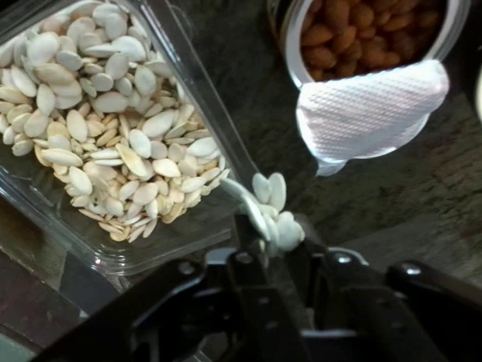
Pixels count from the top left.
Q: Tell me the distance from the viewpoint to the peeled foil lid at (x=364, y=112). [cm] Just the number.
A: 21.8
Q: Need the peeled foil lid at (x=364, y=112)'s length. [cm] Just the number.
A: 7.5
